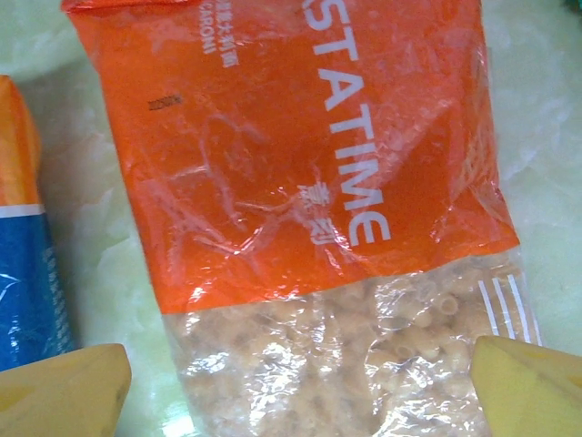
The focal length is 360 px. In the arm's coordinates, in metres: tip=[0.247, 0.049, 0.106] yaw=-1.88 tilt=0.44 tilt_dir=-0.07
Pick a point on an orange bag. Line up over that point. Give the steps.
Orange bag: pixel (300, 164)
Spot straight below the gripper: (316, 299)
Gap right in the picture ≈ -0.004 m
Gap up in the picture ≈ 0.058 m
Picture right, in the arm's axes = (cos(yaw), sin(yaw)) = (cos(-1.88), sin(-1.88)) = (-0.304, -0.953)
Picture up, in the arm's axes = (-sin(yaw), cos(yaw)) = (0.953, -0.304)
Move = gap right × picture right + gap up × picture up = -0.004 × (-0.304, -0.953) + 0.058 × (0.953, -0.304) = (0.056, -0.014) m
New position = tip + move = (0.247, 0.049) + (0.056, -0.014) = (0.303, 0.035) m
Distance to move = √(0.056² + (-0.014)²) = 0.058 m
Lined up before moving (within 0.02 m)? 0.058 ≥ 0.02, so no
